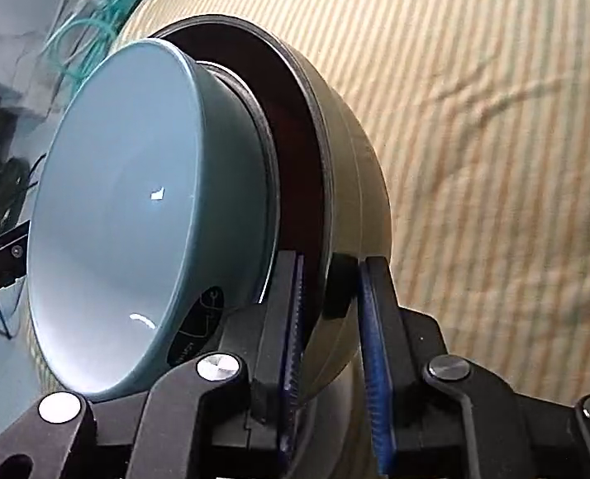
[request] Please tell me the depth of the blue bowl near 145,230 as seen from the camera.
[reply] ~12.3 centimeters
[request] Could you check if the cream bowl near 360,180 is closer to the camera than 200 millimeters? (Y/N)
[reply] Y
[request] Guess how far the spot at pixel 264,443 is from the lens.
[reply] ~7.1 centimeters
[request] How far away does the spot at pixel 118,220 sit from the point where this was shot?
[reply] ~13.4 centimeters
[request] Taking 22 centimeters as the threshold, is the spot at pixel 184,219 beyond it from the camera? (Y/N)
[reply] N
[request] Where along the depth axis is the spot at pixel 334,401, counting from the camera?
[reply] ~23.5 centimeters
